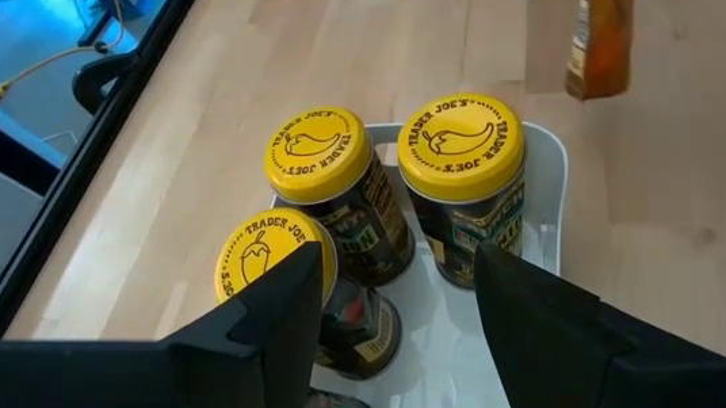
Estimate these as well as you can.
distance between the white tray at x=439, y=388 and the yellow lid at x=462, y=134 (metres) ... 0.13
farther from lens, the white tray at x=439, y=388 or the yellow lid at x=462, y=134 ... white tray
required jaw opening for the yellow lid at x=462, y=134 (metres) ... 0.05
